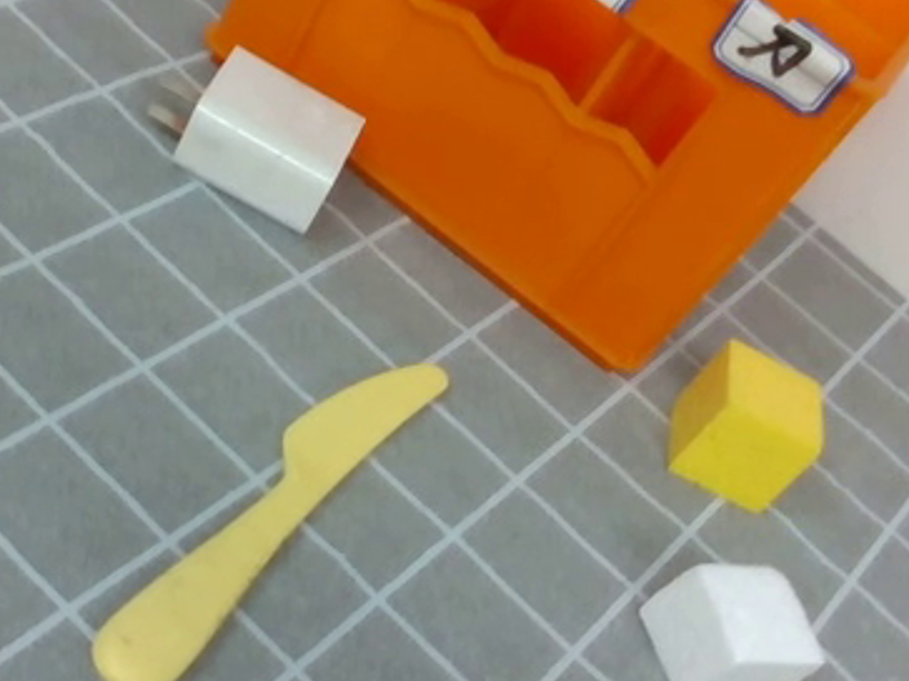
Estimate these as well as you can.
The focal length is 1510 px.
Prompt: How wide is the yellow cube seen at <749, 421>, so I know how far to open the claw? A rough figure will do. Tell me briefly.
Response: 5 centimetres, roughly.

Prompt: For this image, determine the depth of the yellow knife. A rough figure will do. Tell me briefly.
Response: About 37 centimetres.

